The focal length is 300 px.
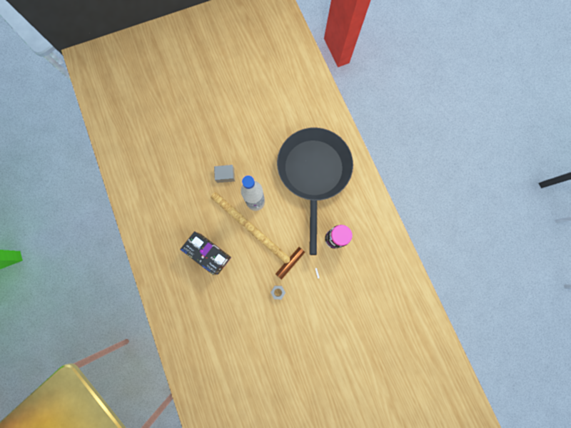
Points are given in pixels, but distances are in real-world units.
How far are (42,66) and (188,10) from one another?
147.0 centimetres

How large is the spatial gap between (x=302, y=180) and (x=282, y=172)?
0.241ft

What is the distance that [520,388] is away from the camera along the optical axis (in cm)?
162.9

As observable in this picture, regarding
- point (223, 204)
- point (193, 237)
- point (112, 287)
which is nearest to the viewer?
point (193, 237)

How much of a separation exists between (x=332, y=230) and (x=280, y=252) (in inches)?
7.10

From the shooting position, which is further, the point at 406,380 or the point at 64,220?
the point at 64,220

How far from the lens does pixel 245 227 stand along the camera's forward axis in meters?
0.926

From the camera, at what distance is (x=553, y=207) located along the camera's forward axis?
1.808 metres

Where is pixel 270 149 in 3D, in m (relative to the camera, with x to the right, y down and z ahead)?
(-0.051, -0.213, 0.993)

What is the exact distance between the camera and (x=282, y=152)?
95.6 cm

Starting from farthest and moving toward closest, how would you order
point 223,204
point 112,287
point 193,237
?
point 112,287, point 223,204, point 193,237

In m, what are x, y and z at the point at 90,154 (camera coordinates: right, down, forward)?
(-1.178, -0.360, 1.815)

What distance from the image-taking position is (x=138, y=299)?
1.674 metres

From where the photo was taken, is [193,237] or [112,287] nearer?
[193,237]

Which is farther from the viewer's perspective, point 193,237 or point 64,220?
point 64,220

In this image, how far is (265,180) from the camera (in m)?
0.974

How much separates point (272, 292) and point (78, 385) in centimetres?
92.5

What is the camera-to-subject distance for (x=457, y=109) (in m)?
1.909

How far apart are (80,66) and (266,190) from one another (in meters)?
0.776

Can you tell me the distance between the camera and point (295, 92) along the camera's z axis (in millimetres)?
1030

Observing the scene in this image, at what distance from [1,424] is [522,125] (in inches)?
118.43

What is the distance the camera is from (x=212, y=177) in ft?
3.191

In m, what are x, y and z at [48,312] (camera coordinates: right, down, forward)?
(-1.301, 0.544, 1.654)
